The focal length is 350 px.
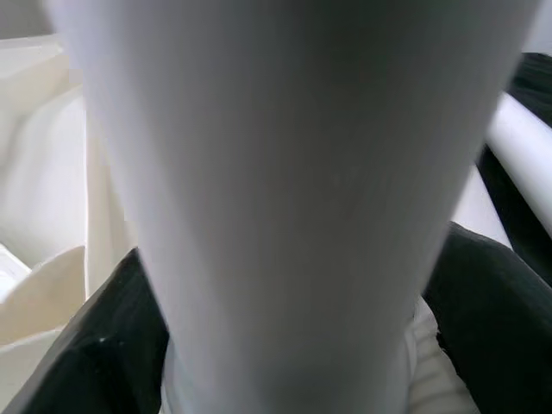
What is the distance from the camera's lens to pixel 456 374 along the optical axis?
0.232ft

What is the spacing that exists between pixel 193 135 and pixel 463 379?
6.7 centimetres

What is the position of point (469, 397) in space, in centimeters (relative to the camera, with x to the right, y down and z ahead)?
(3.8, 3.8, 6.8)

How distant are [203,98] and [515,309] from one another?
0.061 m

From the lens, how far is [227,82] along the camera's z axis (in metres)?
0.046

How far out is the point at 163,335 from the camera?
0.222 ft

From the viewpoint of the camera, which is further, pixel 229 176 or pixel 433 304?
pixel 433 304

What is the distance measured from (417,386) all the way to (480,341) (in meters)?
0.017

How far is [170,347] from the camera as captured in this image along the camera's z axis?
69 millimetres

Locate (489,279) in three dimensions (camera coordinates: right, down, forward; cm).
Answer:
(3.9, 1.4, 6.4)

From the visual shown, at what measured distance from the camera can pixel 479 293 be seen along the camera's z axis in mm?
64

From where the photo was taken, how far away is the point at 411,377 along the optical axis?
2.85 inches

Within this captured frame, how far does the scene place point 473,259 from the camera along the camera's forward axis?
0.221 ft

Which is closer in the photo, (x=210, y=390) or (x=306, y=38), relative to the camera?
(x=306, y=38)

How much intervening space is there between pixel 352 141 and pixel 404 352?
0.047 meters

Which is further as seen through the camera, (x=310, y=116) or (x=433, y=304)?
(x=433, y=304)

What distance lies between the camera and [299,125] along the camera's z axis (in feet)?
0.151

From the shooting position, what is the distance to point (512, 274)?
62mm

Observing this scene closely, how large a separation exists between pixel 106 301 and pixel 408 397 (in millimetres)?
61

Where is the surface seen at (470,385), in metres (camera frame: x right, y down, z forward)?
(0.037, 0.035, 0.065)
